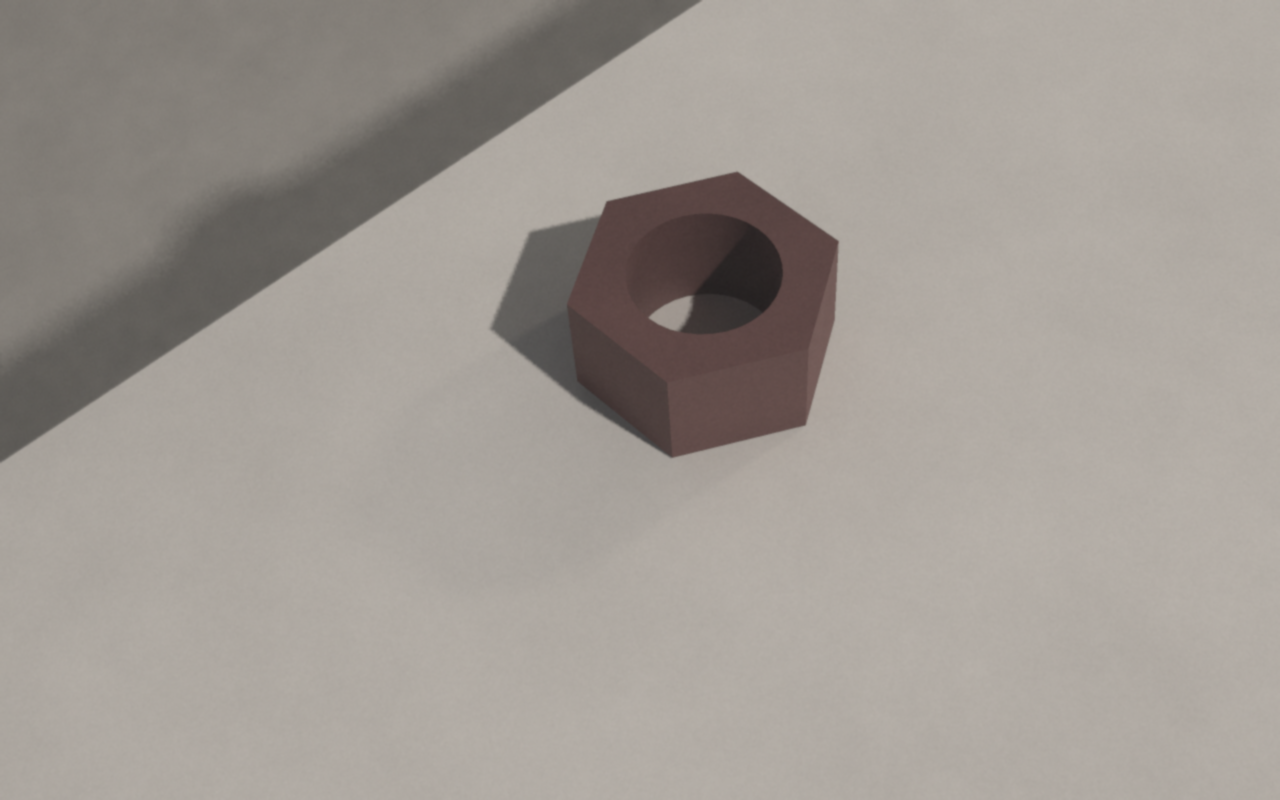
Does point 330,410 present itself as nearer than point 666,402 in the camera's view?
No

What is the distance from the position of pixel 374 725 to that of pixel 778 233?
0.099 m

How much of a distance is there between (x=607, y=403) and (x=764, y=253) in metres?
0.035

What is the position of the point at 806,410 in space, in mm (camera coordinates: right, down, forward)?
(26, 2, 288)

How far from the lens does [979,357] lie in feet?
0.977

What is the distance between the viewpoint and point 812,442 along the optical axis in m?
0.289

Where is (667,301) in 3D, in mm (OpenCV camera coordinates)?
(5, -17, 307)

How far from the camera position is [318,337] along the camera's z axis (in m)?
0.308

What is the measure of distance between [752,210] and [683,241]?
13mm

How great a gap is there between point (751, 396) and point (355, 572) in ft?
0.220

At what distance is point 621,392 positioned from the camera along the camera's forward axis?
0.288 meters

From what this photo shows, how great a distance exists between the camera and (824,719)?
0.856 feet

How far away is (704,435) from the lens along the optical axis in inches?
11.26

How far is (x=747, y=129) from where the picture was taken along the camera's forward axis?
331mm

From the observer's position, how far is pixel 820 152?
0.327m

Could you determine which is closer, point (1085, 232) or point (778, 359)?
point (778, 359)

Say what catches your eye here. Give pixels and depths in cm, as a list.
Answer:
- nut (698, 258): 30.1 cm

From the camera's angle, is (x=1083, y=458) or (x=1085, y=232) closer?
(x=1083, y=458)
